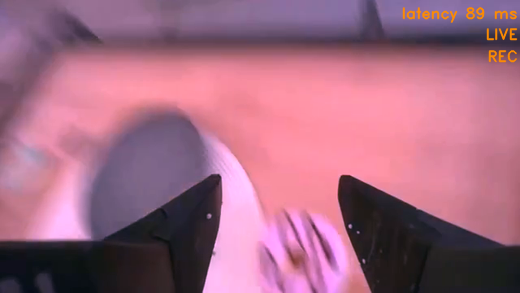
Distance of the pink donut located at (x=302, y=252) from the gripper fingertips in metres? about 0.158 m
